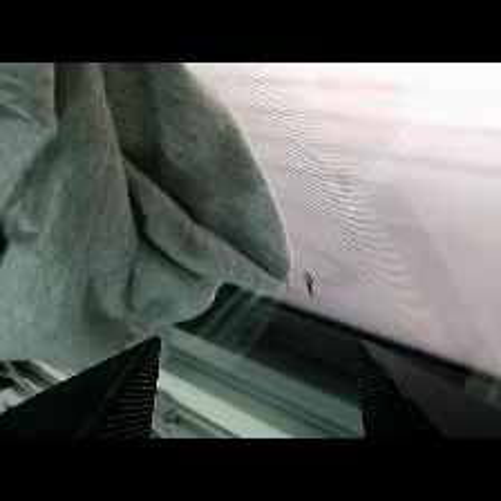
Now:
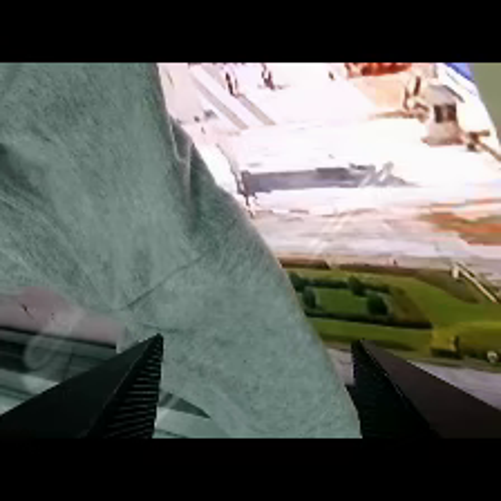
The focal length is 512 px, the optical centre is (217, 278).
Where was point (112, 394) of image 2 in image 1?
on the gripper
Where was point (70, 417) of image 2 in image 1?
on the gripper
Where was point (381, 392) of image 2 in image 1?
on the gripper
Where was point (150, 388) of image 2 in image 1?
on the gripper
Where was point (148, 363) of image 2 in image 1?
on the gripper
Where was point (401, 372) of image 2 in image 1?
on the gripper
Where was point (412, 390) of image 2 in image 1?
on the gripper
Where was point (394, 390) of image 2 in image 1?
on the gripper
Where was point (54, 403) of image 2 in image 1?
on the gripper
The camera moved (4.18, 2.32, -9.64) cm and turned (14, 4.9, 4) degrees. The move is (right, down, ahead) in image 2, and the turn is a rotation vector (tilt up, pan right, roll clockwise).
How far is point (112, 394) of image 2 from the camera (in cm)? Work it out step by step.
Match in image 1: it moves with the camera, so can't triangulate
Depth ≈ 12.5 cm
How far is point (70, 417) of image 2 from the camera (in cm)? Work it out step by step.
Match in image 1: it moves with the camera, so can't triangulate
Depth ≈ 10.8 cm
